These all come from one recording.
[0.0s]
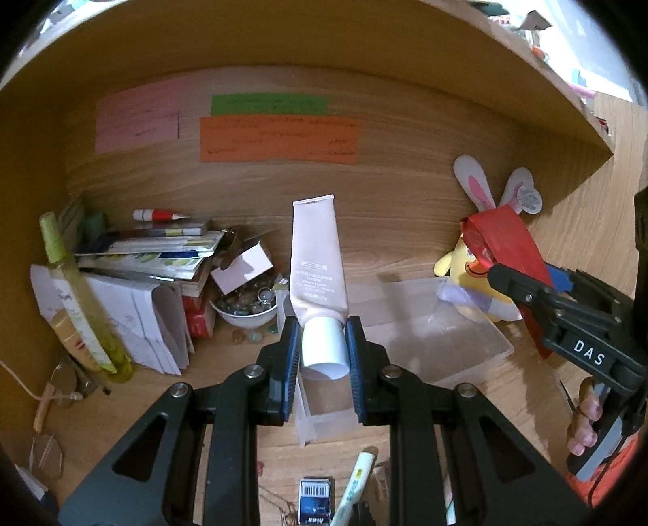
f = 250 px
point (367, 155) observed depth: 318mm
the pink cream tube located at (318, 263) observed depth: 141mm
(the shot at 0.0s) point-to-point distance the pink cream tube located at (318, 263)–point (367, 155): 238mm
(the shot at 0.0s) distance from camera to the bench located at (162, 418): 50mm
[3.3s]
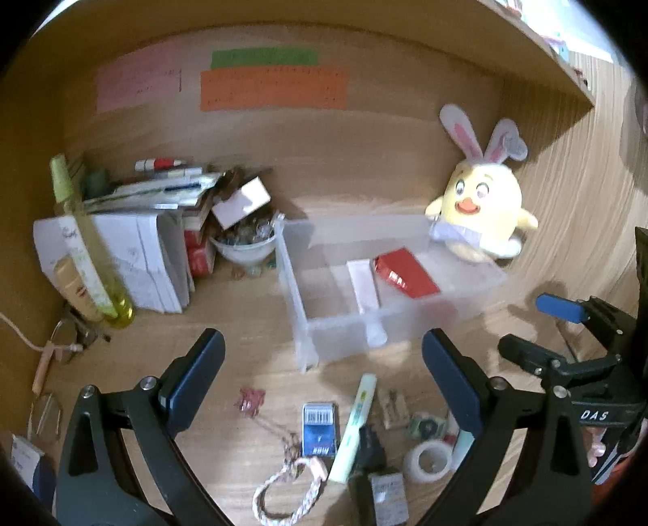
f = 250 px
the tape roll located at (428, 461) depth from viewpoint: 151mm
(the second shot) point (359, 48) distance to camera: 255mm
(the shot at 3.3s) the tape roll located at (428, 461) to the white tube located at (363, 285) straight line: 223mm
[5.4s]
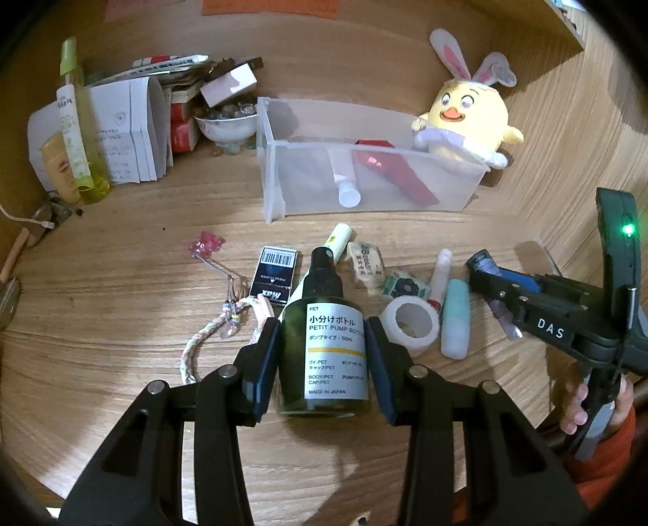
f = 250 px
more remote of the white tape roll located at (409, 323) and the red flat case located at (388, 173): the red flat case
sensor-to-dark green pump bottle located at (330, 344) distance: 93mm
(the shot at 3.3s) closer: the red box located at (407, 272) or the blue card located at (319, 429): the blue card
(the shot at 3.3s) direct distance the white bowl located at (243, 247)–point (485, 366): 329mm
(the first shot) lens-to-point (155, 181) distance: 271mm
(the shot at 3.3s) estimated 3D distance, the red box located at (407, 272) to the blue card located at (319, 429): 228mm
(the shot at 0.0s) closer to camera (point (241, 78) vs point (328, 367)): point (328, 367)
